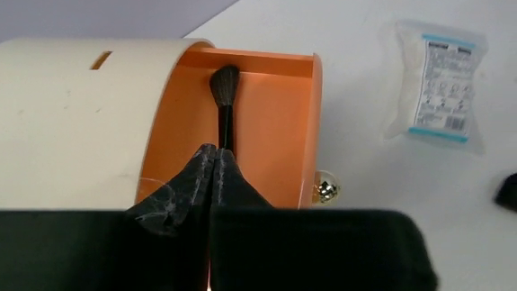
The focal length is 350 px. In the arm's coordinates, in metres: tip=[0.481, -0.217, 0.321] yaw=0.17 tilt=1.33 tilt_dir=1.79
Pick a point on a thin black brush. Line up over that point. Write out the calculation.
Thin black brush: at (224, 81)
Spot straight below the gripper: (267, 237)
Offset right in the image: about -0.016 m
Offset up in the image: about 0.095 m
Image right, in the arm's axes = (cos(yaw), sin(yaw)) = (cos(0.17), sin(0.17)) = (0.986, 0.169)
Image up, in the arm's axes = (-sin(yaw), cos(yaw)) = (-0.169, 0.986)
Move = offset right * image right + offset up * image up = -0.016 * (0.986, 0.169) + 0.095 * (-0.169, 0.986) = (-0.032, 0.091) m
Target = tip + move = (0.481, -0.217) + (-0.032, 0.091) = (0.449, -0.126) m
Distance to move = sqrt((-0.032)^2 + 0.091^2) = 0.096 m
Lined up before the move (within 0.02 m)? 0.096 >= 0.02, so no
